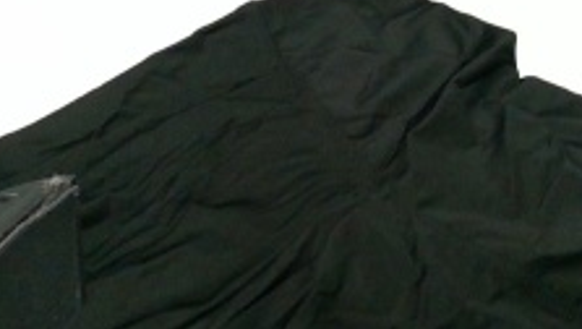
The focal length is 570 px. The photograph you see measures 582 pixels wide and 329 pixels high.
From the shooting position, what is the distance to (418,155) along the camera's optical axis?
27.9 centimetres

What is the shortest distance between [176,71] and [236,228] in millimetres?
114

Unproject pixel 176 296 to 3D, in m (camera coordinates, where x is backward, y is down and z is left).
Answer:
(-0.245, 0.056, 0.049)

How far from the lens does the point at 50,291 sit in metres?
0.079

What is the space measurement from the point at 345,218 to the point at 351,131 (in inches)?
2.22

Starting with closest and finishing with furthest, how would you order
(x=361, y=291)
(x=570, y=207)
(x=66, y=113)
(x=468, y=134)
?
1. (x=361, y=291)
2. (x=570, y=207)
3. (x=468, y=134)
4. (x=66, y=113)

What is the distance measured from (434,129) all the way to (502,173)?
39mm

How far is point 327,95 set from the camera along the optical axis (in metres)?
0.307

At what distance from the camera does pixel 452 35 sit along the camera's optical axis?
32.8 centimetres

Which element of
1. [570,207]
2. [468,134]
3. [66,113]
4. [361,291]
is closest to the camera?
[361,291]

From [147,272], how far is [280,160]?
0.268 ft

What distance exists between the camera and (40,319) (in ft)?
0.249

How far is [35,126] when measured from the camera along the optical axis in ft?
1.070

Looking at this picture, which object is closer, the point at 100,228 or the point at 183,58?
the point at 100,228

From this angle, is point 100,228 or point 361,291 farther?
point 100,228

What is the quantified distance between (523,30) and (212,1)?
207mm

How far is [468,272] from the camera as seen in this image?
0.757 feet

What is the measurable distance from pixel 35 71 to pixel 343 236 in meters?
0.243

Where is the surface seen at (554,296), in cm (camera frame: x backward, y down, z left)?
(-22.3, 5.2, -10.5)

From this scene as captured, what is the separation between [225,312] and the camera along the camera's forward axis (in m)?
0.235

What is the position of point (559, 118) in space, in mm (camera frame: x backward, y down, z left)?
(-288, -24, -138)

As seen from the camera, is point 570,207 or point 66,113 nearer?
point 570,207

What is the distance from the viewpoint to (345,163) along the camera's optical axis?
0.905 feet
